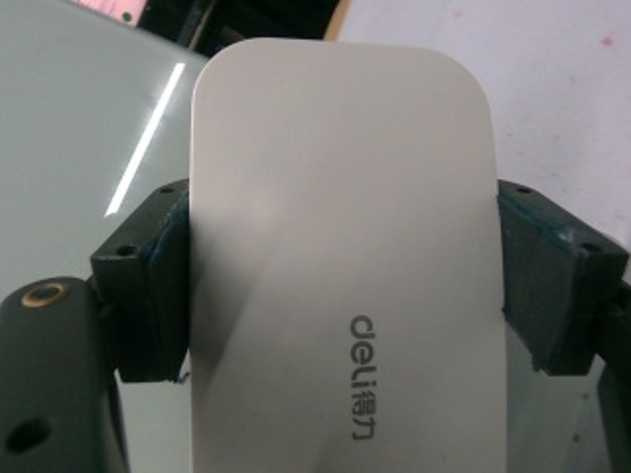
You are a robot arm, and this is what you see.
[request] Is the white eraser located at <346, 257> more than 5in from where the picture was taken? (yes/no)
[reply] No
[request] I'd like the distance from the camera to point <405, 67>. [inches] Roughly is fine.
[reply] Looks like 3in.
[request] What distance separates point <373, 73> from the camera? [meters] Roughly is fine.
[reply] Point <373, 73> sits about 0.08m away.
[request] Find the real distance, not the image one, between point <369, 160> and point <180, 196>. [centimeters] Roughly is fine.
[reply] About 4cm apart.
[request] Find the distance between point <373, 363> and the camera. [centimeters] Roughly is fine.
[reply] Close to 8cm.
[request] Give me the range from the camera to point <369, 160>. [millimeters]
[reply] Somewhere near 79mm.
